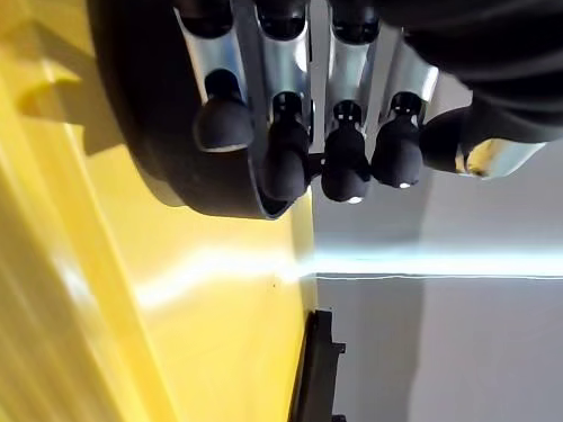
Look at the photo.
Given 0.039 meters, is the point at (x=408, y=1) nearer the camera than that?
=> no
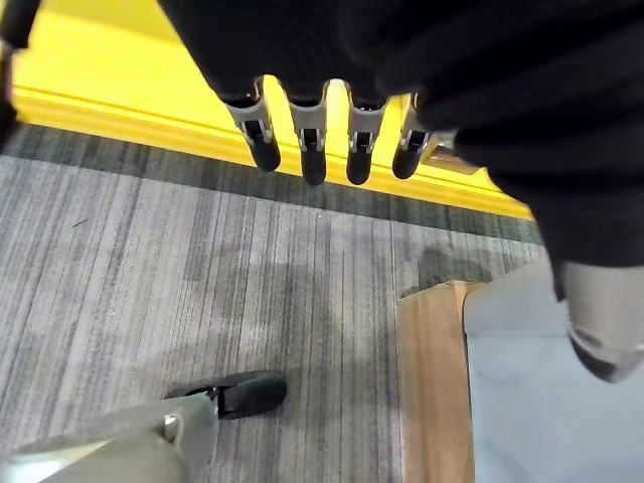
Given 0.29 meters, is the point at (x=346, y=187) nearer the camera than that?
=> no
